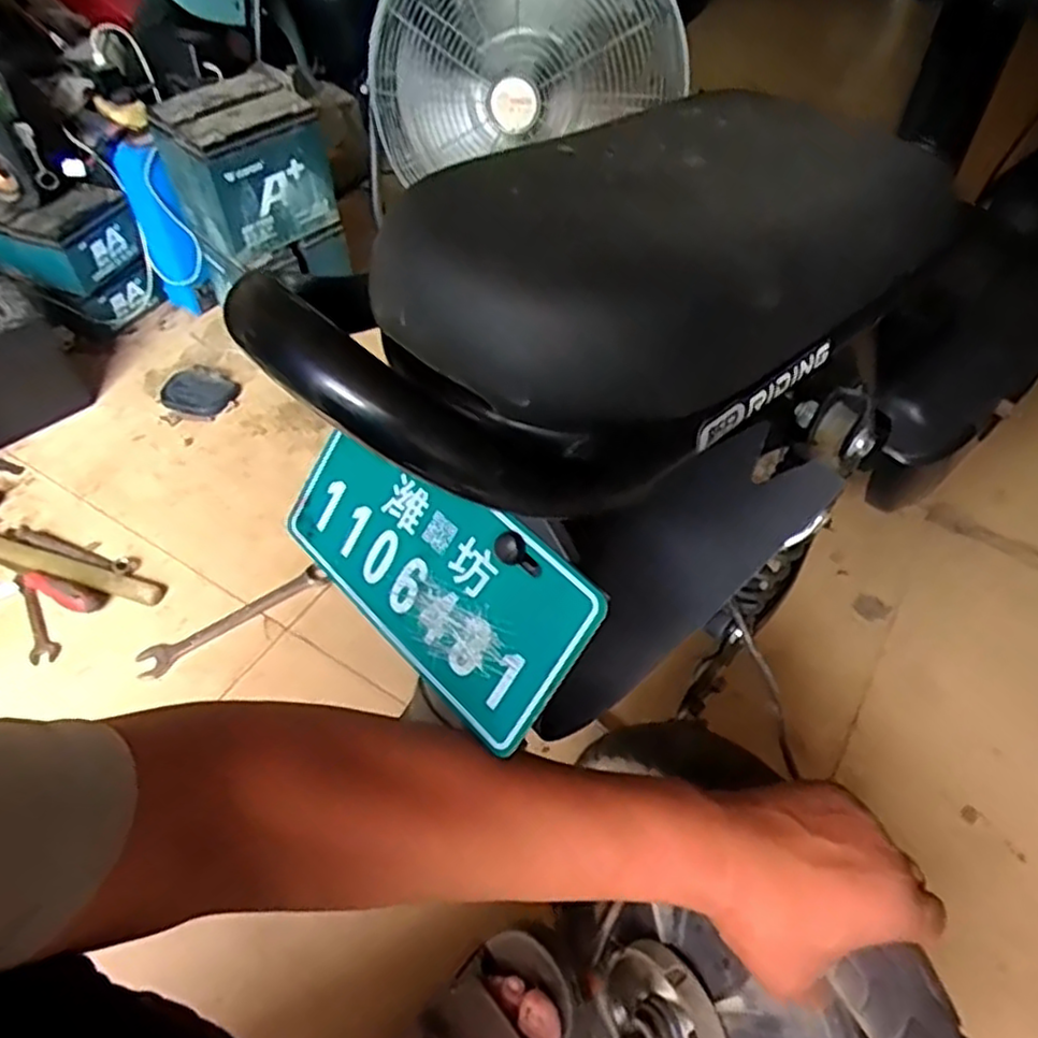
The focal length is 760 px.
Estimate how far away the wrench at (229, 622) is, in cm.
90.8
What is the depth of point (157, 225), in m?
1.188
